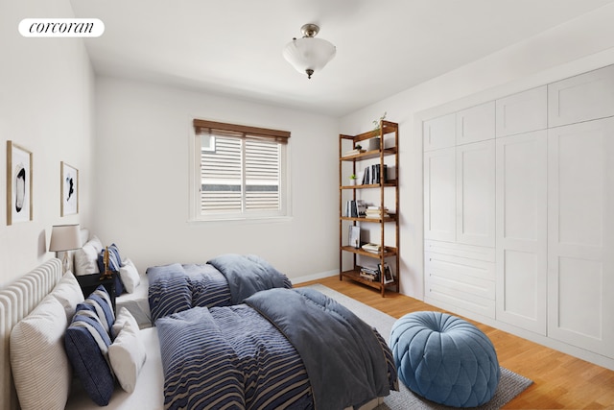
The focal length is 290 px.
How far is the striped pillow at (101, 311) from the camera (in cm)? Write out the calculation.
Edges: (77, 305), (111, 329)
Physical span: about 22.5 cm
Span in the image = sqrt((111 - 77)^2 + (329 - 305)^2) = 42 px
Depth = focal length * physical span / span in the image = 290 * 22.5 / 42 = 155.4 cm
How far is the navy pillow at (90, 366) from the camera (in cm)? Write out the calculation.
Edges: (87, 316), (97, 405)
Physical span: about 37.1 cm
Span in the image = sqrt((97 - 87)^2 + (405 - 316)^2) = 90 px
Depth = focal length * physical span / span in the image = 290 * 37.1 / 90 = 119.5 cm
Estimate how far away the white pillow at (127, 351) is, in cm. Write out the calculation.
Edges: (123, 308), (130, 393)
Physical span: about 38.7 cm
Span in the image = sqrt((130 - 123)^2 + (393 - 308)^2) = 85 px
Depth = focal length * physical span / span in the image = 290 * 38.7 / 85 = 132.0 cm
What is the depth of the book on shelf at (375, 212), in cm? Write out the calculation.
Edges: (365, 212), (388, 212)
Physical span: about 32.8 cm
Span in the image = 388 - 365 = 23 px
Depth = focal length * physical span / span in the image = 290 * 32.8 / 23 = 413.6 cm
